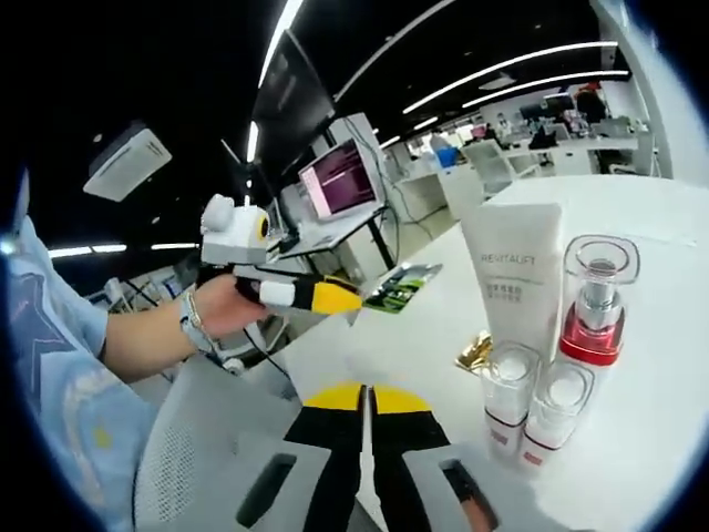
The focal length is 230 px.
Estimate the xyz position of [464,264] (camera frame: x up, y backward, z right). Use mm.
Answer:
(27, -449, 193)

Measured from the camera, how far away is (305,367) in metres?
0.38

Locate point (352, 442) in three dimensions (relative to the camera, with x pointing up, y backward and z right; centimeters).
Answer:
(-5.1, -5.9, -0.5)

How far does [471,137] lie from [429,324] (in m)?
5.24

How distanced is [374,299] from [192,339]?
35.3cm

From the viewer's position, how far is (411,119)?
4.23m

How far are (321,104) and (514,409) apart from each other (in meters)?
0.67

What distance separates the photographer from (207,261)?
20.4cm

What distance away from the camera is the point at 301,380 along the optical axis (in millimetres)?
348

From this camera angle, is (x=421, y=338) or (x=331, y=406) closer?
(x=331, y=406)

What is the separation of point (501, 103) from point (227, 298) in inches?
209.98

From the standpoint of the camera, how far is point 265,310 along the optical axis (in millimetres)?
253

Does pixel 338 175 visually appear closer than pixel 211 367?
No

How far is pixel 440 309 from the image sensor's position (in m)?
0.36

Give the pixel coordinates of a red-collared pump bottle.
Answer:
[596, 305]

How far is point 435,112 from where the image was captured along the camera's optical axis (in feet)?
13.44

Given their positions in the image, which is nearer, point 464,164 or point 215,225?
point 215,225

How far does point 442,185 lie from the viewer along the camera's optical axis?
107.77 inches

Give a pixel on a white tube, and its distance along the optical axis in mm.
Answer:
[512,282], 107 mm
